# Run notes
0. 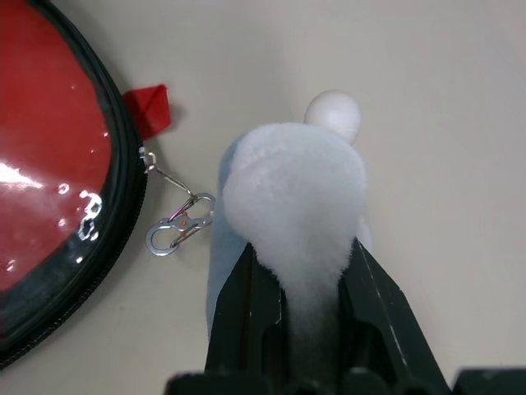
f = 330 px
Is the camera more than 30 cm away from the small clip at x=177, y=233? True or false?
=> false
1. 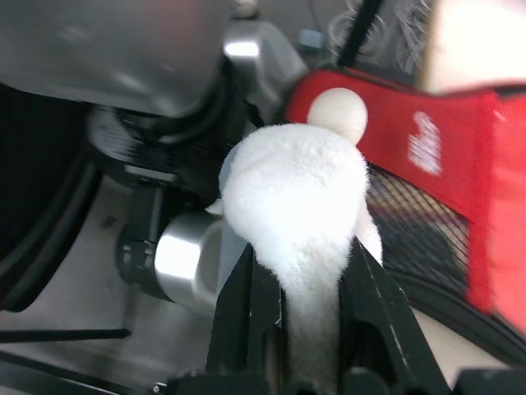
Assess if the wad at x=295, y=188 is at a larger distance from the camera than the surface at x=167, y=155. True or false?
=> false
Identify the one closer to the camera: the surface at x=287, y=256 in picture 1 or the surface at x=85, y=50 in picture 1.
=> the surface at x=287, y=256 in picture 1
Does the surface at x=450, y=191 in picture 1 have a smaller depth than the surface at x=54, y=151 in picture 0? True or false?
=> false
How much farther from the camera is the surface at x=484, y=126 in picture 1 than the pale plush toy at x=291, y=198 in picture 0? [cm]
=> 10.6 cm
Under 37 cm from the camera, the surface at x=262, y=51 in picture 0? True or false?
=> true
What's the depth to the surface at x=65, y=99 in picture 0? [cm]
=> 14.2 cm
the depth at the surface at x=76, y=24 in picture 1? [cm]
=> 15.8 cm
